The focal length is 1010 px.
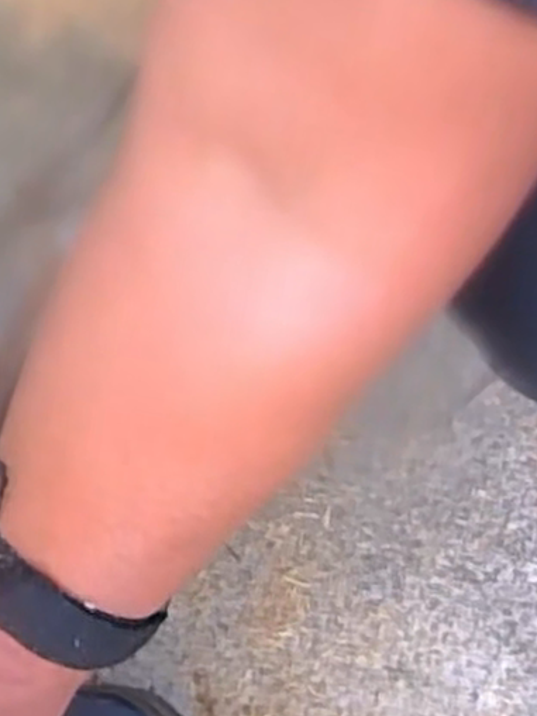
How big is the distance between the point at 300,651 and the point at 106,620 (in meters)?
0.231

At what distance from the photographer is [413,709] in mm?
474

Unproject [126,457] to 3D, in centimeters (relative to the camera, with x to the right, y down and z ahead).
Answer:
(-3.5, 2.5, 25.1)

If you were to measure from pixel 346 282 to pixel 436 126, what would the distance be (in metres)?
0.038

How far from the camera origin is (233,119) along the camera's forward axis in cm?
21.4

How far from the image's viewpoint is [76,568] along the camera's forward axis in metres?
0.269

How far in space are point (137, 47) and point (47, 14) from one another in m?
0.065

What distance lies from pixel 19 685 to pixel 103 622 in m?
0.036

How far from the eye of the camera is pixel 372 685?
48.0cm

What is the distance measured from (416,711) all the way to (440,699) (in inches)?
0.52

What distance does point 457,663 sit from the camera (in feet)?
1.592

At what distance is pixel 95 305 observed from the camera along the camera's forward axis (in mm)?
250

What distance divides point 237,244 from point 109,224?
0.041 m

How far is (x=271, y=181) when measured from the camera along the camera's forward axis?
21.4 centimetres

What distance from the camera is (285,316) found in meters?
0.226

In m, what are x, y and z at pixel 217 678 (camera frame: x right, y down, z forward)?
(-0.025, 0.158, 0.483)

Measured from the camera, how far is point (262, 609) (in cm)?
50.1

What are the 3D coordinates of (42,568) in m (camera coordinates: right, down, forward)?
(-0.062, 0.057, 0.269)
